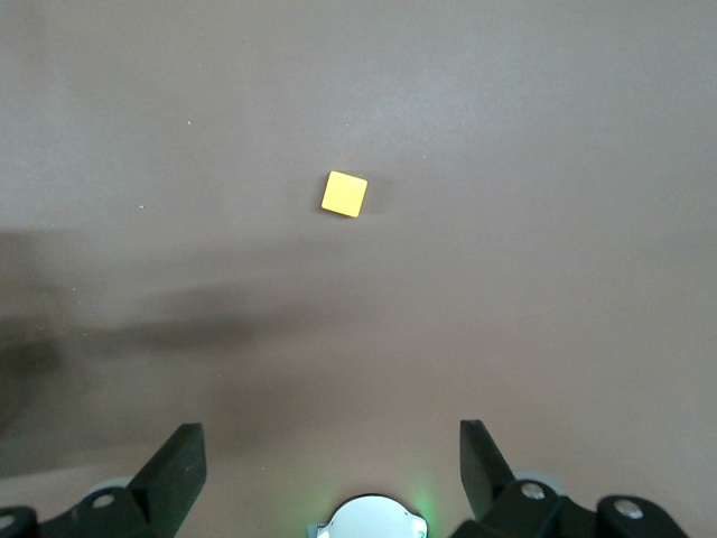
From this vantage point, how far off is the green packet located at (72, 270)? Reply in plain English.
I can't spot any green packet.

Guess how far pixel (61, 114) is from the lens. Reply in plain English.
Somewhere near 58.5cm.

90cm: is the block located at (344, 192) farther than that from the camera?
No.

